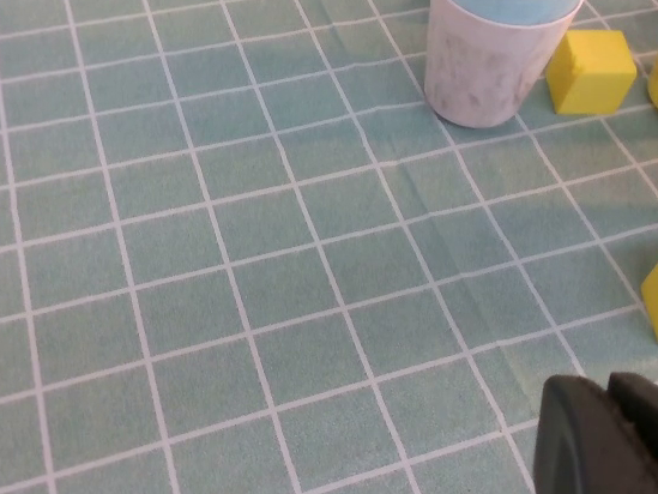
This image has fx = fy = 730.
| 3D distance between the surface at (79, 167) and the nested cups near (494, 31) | 23 cm |
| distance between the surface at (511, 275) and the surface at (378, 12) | 21 cm |
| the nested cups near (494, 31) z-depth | 36 cm |
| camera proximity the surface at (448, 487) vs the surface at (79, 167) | The surface at (448, 487) |
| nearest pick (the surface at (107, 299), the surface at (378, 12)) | The surface at (107, 299) |
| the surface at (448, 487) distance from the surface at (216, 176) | 20 cm |
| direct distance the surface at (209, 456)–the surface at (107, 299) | 9 cm |
